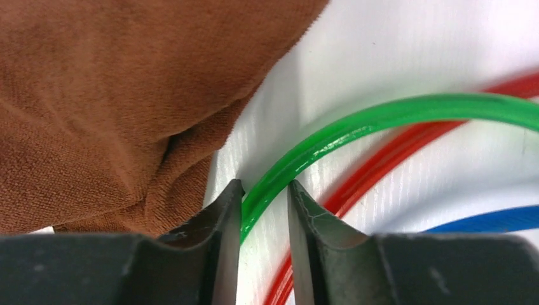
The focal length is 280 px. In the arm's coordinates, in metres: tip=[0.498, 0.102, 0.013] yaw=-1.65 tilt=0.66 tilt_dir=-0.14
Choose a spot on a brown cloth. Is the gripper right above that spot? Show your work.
Brown cloth: pixel (131, 74)
Where the gripper would land: (265, 184)
Error right in the image ~ -0.040 m
Error up in the image ~ 0.055 m
Image right, in the arm's axes = (cos(yaw), sin(yaw)) = (cos(-1.65), sin(-1.65)) = (-0.079, -0.997)
Image up, in the arm's axes = (-sin(yaw), cos(yaw)) = (0.997, -0.079)
Move = error right * image right + error up * image up = -0.040 * (-0.079, -0.997) + 0.055 * (0.997, -0.079) = (0.058, 0.036) m
New position = tip + move = (0.498, 0.102) + (0.058, 0.036) = (0.556, 0.138) m
Length of the move = sqrt(0.058**2 + 0.036**2) = 0.068 m
Lined up (within 0.02 m)? 0.068 >= 0.02, so no
